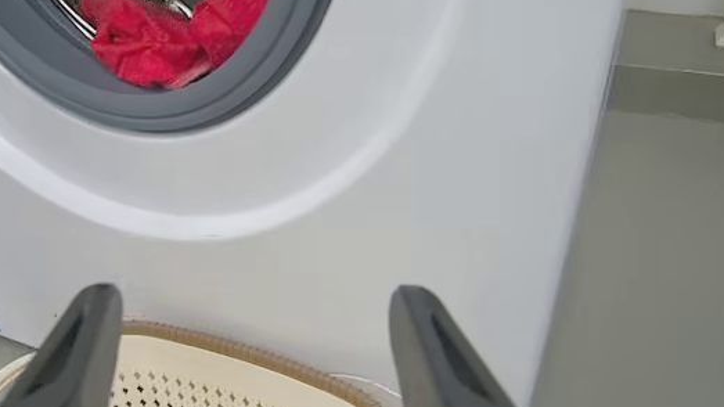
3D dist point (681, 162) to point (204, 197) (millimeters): 805
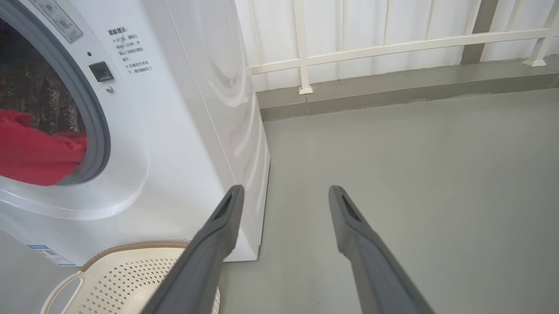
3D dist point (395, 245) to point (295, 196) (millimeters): 313
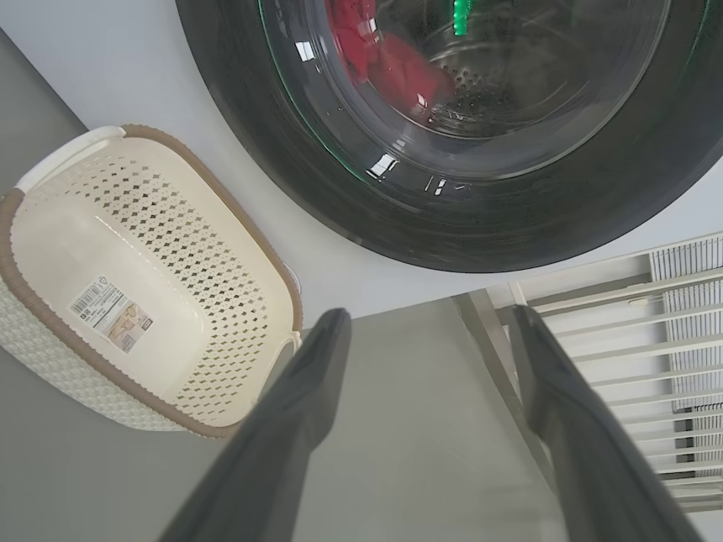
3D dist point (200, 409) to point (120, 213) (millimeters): 255
